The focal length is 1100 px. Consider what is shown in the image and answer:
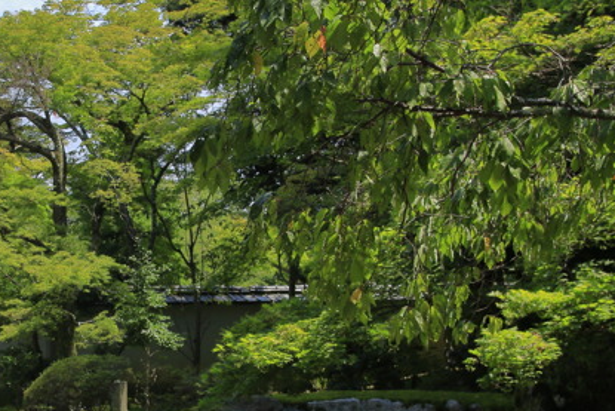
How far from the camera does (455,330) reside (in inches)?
231

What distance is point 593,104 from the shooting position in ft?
16.9

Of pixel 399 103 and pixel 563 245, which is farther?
pixel 563 245

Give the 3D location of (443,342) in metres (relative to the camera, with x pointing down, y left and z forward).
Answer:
(2.05, -2.01, 16.94)

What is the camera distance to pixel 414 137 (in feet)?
15.1

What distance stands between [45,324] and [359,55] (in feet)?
43.8

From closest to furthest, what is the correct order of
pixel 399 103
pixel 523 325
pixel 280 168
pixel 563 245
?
pixel 399 103
pixel 563 245
pixel 523 325
pixel 280 168

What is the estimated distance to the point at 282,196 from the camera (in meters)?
4.97

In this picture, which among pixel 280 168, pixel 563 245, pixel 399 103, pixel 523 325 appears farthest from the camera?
pixel 280 168

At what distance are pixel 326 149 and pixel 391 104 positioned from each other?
0.88m

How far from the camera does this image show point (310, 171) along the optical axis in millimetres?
5104

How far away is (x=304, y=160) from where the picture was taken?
6556 millimetres

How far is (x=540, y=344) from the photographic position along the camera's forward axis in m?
11.5

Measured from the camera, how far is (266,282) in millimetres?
24539

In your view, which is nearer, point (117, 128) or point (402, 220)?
point (402, 220)

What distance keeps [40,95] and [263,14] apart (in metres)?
13.8

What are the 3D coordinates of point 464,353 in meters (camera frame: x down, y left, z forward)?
(2.26, -2.35, 17.19)

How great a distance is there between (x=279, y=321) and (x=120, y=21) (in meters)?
5.32

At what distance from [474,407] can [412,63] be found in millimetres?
11275

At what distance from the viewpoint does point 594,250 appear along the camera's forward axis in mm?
16474

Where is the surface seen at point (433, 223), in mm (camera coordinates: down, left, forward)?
(88, -576, 5313)

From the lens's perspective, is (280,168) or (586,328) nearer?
(586,328)

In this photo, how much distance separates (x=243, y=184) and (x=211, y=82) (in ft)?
45.4
